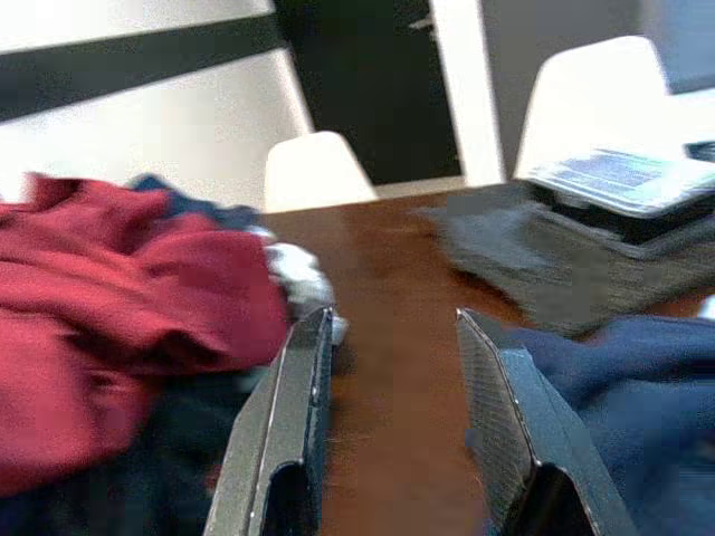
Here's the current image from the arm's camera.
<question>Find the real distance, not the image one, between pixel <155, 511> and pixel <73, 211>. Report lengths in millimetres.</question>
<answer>About 200 millimeters.</answer>
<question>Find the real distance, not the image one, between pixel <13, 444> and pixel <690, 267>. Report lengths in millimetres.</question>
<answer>About 405 millimeters.</answer>
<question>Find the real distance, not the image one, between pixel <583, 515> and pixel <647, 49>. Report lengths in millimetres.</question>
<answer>About 1394 millimeters.</answer>
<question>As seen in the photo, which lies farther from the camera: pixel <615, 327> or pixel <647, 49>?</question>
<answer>Pixel <647, 49>.</answer>
